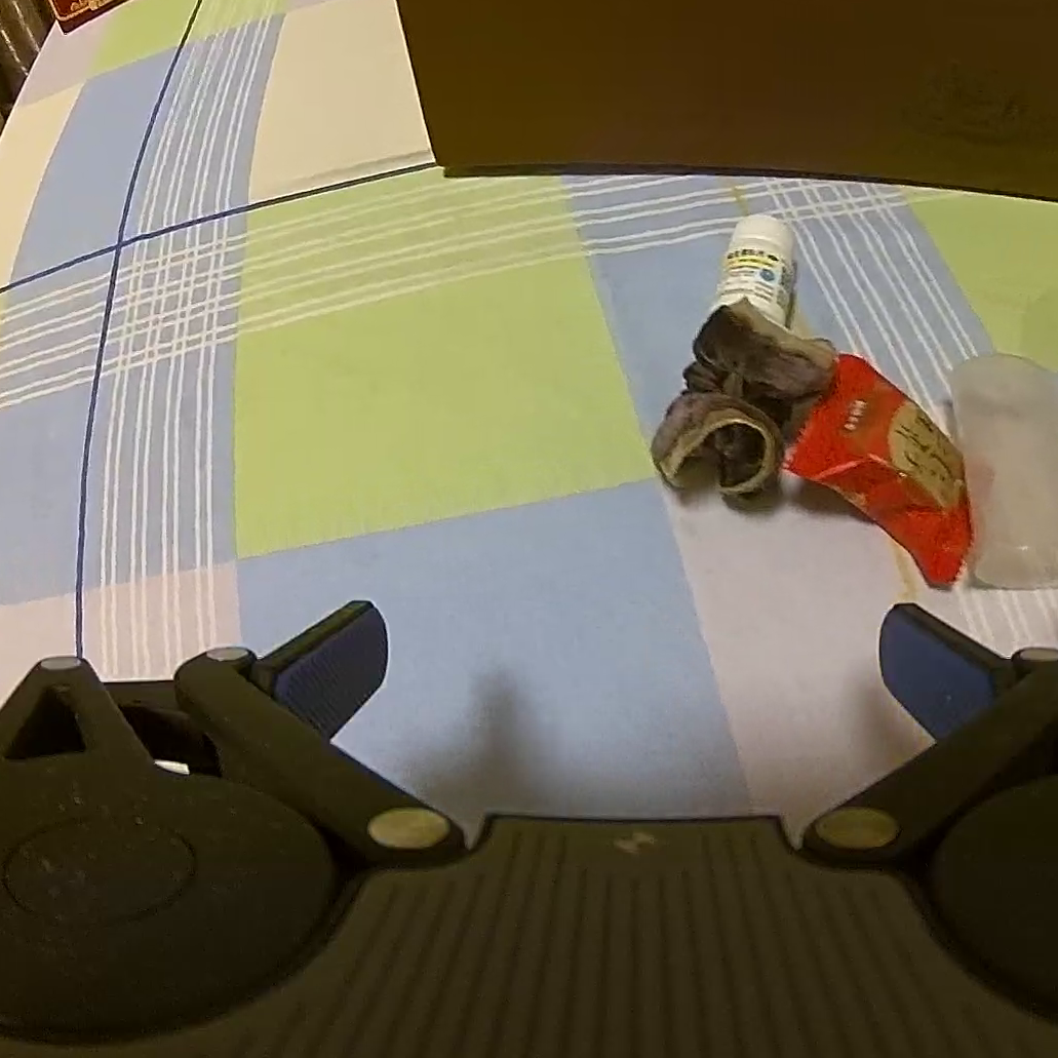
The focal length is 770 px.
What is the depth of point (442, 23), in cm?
25.0
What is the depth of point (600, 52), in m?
0.27
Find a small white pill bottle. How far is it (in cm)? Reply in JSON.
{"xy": [757, 269], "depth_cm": 26.5}
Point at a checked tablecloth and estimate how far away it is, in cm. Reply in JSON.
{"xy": [403, 366], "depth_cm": 27.6}
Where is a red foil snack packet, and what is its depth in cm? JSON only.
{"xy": [886, 469], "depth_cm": 22.1}
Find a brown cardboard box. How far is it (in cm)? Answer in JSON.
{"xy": [804, 69], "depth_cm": 27.0}
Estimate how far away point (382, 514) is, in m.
0.25
